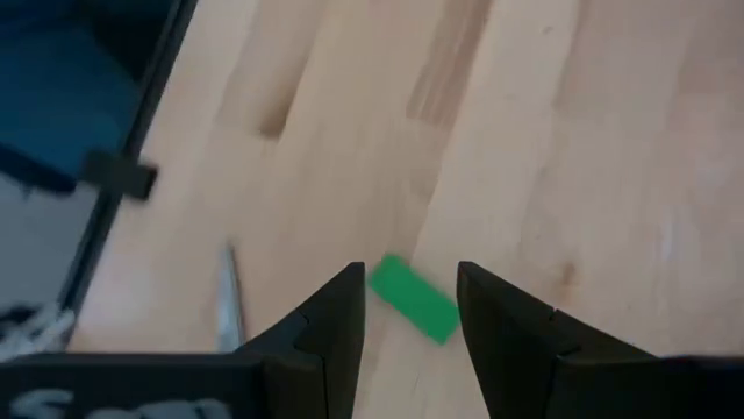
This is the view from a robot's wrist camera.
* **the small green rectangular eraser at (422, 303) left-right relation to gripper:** right
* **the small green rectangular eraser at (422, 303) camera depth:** 18.3 cm
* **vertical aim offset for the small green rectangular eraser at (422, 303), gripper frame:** 5.1 cm down
